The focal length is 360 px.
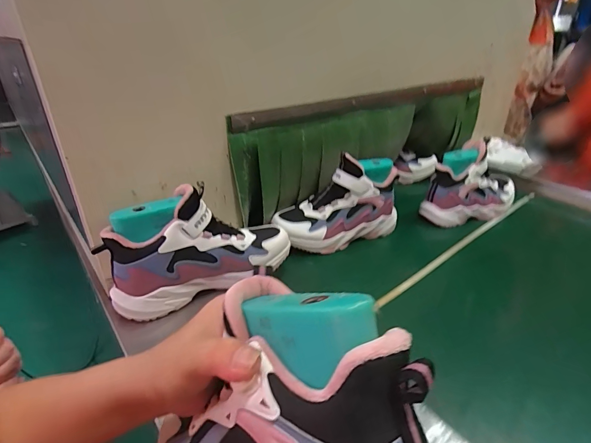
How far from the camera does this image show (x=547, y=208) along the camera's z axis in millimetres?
933

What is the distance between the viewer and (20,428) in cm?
29.5

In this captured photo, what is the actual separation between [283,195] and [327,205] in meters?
0.088

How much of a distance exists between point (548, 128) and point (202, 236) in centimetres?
127.1

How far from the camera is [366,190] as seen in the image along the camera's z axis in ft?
2.295

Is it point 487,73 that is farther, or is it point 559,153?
point 559,153

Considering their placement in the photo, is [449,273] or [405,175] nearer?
[449,273]

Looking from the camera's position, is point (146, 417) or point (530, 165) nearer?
point (146, 417)

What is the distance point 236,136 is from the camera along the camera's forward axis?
0.570 metres

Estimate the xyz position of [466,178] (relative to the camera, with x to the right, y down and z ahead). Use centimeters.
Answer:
(36.7, -9.2, 77.1)

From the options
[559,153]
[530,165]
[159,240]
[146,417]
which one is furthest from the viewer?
[559,153]

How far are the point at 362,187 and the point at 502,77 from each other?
0.713m

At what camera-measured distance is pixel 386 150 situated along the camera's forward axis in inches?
32.14

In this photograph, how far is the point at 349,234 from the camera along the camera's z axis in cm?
71.4

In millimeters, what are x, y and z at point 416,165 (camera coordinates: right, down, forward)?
(337, -156, 998)

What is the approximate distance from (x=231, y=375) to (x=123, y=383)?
0.111 m

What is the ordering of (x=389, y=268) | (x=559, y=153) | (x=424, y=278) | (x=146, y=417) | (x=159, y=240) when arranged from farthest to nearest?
1. (x=559, y=153)
2. (x=389, y=268)
3. (x=424, y=278)
4. (x=159, y=240)
5. (x=146, y=417)

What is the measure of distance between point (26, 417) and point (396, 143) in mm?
777

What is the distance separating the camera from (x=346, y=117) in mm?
714

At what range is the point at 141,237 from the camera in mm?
472

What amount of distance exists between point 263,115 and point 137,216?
0.265 metres

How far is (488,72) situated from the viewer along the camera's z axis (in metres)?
1.022

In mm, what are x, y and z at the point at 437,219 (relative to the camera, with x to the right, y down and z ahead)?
(316, -4, 797)
